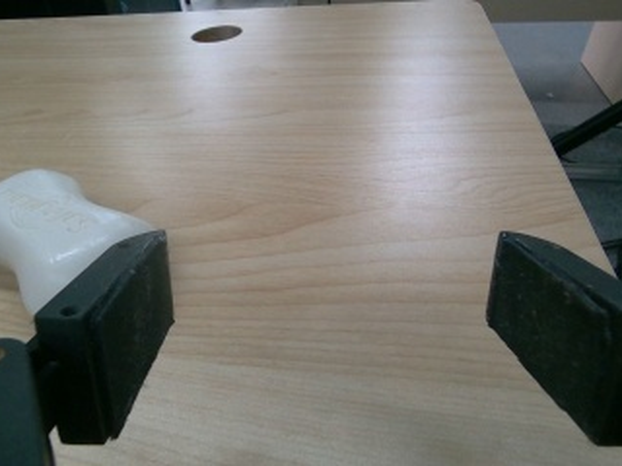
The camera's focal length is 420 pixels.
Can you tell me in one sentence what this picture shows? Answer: A gripper with two dark jaws is held over a light wooden table, with a smooth white object with raised lettering on the left.
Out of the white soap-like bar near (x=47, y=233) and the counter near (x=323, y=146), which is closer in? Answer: white soap-like bar
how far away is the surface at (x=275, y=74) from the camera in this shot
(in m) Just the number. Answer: 0.315
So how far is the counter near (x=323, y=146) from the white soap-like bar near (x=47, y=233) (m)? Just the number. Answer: 0.141
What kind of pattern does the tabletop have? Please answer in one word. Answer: Woodgrain
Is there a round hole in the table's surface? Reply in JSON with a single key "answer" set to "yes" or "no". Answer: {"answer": "yes"}
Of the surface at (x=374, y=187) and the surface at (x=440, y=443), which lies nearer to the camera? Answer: surface at (x=440, y=443)
